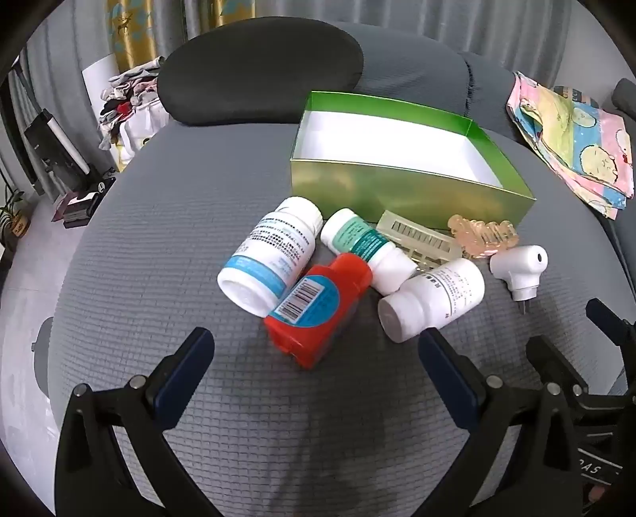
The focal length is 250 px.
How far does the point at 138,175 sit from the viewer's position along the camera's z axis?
28.7 cm

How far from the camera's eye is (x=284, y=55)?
12.11 inches

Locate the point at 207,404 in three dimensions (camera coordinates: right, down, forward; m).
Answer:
(-0.080, 0.102, 0.139)

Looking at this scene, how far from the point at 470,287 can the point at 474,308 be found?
51 mm

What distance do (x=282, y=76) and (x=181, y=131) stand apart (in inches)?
8.46

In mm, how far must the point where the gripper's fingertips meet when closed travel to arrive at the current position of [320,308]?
13

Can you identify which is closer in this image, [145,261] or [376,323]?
[376,323]

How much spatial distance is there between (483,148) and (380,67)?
33.5cm

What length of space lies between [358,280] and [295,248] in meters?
0.051

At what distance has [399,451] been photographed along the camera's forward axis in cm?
12.5

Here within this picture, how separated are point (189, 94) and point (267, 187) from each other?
274mm

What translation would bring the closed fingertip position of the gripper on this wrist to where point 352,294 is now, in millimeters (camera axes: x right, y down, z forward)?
(21, -13, 21)

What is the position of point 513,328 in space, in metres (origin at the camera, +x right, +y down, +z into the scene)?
(0.192, 0.067, 0.177)

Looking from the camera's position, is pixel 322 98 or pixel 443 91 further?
pixel 443 91

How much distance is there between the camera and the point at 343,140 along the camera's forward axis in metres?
0.335

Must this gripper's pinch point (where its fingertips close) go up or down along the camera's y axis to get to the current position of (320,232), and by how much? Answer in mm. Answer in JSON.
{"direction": "up", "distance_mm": 61}

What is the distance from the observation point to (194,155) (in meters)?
0.311

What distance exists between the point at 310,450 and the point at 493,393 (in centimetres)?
12.5

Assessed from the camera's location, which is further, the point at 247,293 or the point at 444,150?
the point at 444,150

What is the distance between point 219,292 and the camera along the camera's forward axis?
19.1 cm

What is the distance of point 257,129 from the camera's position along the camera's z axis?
1.174ft

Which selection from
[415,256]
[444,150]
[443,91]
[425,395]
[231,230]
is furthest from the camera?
[443,91]

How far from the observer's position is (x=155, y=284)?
190mm

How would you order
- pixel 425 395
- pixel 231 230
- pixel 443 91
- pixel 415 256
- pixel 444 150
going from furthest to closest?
1. pixel 443 91
2. pixel 444 150
3. pixel 231 230
4. pixel 415 256
5. pixel 425 395

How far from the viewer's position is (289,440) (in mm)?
130

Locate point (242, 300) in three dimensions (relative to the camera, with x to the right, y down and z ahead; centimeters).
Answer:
(-5.6, 2.9, 17.2)

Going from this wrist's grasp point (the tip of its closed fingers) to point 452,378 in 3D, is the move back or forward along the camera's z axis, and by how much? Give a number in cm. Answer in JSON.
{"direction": "back", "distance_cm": 5.6}
